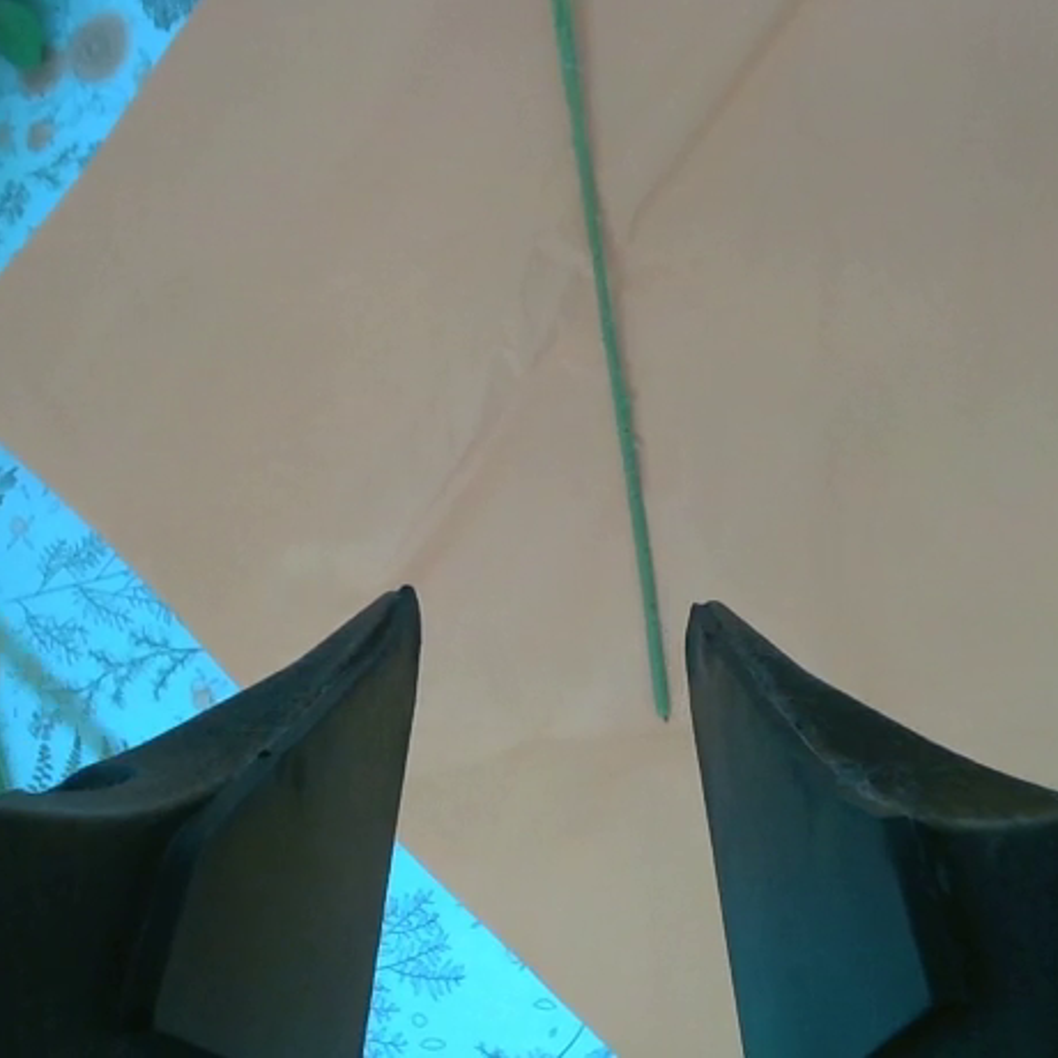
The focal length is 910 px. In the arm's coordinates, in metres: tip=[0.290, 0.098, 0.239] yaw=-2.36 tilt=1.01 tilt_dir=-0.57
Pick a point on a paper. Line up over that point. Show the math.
Paper: at (953, 208)
Where the gripper would land: (738, 606)
Gap right in the image ~ 0.086 m
Gap up in the image ~ 0.156 m
Image right, in the arm's axes = (cos(yaw), sin(yaw)) = (cos(-2.36), sin(-2.36)) = (-0.710, -0.704)
Image up, in the arm's axes = (-sin(yaw), cos(yaw)) = (0.704, -0.710)
Move = gap right * image right + gap up * image up = 0.086 * (-0.710, -0.704) + 0.156 * (0.704, -0.710) = (0.049, -0.171) m
New position = tip + move = (0.290, 0.098) + (0.049, -0.171) = (0.339, -0.073) m
Distance to move = sqrt(0.049**2 + (-0.171)**2) = 0.178 m
Lined up to begin with (within 0.02 m)? 0.178 >= 0.02, so no
